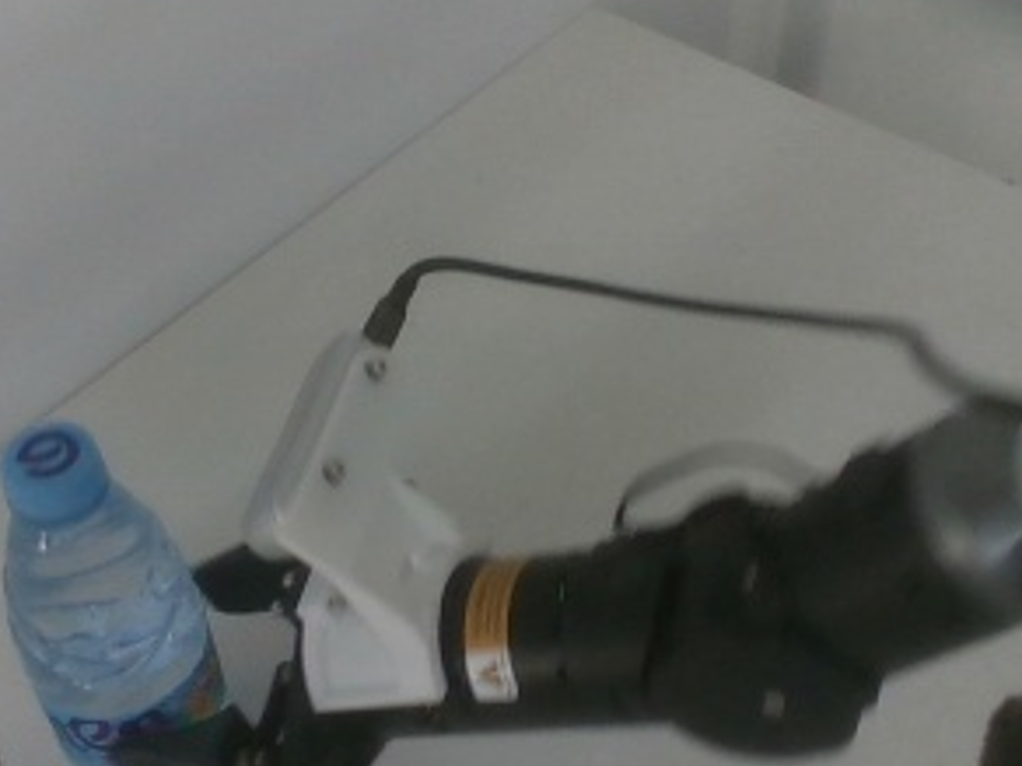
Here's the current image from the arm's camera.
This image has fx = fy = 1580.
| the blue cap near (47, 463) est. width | 3.1 cm |
